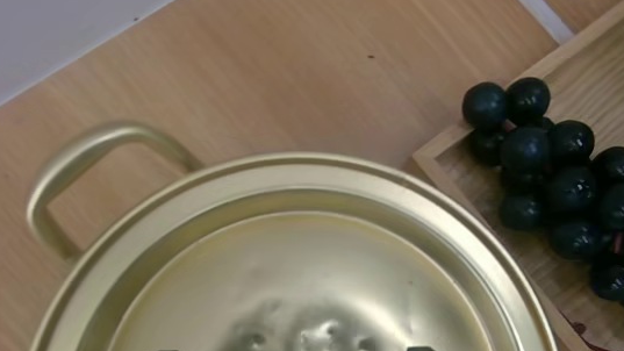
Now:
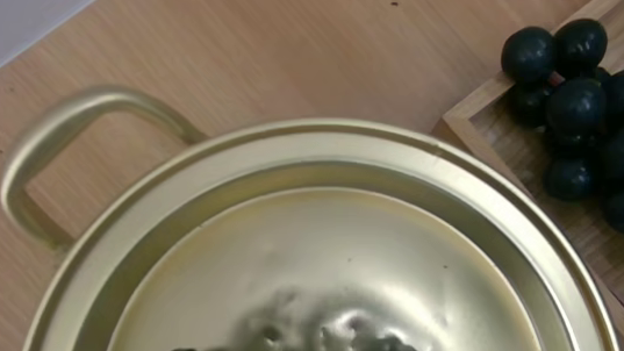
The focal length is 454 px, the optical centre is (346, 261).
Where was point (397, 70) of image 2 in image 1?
[373, 114]
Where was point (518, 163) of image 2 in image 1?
[479, 197]
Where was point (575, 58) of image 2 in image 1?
[524, 109]
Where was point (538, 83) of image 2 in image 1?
[494, 129]
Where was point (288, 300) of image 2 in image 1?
[273, 309]
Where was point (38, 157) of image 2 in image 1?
[62, 179]
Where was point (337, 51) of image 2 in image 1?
[319, 96]
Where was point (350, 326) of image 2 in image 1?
[327, 332]
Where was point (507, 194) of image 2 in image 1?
[462, 221]
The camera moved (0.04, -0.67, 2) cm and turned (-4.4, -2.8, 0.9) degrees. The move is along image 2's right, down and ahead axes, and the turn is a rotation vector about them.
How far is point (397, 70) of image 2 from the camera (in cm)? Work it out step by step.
In image 1: (373, 114)
Lens distortion: small
Corrected for the turn = (373, 114) rotated by (4.4, 2.8, -0.9) degrees = (394, 73)
Parallax in x = 394 − 397 = -3 px, too small to triangulate
Depth by eye ≈ 21.3 cm
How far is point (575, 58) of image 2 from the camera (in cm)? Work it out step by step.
In image 1: (524, 109)
Lens distortion: small
Corrected for the turn = (524, 109) rotated by (4.4, 2.8, -0.9) degrees = (553, 62)
Parallax in x = 553 − 575 = -22 px
Pixels from centre = 553 − 346 = 207 px
Depth = (focal length × move right − pixels from centre × move ahead) / parallax = (454 × 0.04 − 207 × 2) / (-22) = (18.16 − 414) / (-22) = -395.84 / (-22) = 18.0 cm
